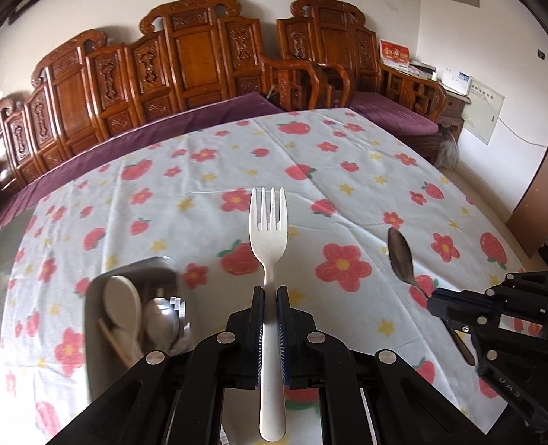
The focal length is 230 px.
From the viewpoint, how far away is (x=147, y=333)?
0.196 metres

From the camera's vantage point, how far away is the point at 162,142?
0.513 metres

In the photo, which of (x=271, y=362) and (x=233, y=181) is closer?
(x=271, y=362)

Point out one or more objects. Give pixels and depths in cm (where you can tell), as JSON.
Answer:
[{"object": "red card", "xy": [395, 52]}, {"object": "flowered cloth", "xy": [346, 162], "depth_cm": 42.0}]

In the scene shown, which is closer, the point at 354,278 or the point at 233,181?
the point at 354,278

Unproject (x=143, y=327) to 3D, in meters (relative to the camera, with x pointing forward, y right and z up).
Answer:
(0.195, -0.139, -0.109)

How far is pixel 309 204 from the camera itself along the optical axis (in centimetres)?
34.0

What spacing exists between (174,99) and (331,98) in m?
0.756

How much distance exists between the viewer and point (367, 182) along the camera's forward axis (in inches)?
14.86

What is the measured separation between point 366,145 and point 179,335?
19.96 inches

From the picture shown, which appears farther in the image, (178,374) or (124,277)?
(124,277)

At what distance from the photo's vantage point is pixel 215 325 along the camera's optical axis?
8.60 inches

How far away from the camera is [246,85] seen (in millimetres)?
1047

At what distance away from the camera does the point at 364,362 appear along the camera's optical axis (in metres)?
0.067

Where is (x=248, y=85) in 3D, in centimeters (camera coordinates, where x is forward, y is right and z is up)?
(105.5, -12.9, 72.8)

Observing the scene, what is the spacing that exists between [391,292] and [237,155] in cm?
36.5

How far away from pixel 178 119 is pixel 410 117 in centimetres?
109.8

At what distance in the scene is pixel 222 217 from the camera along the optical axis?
0.324 metres
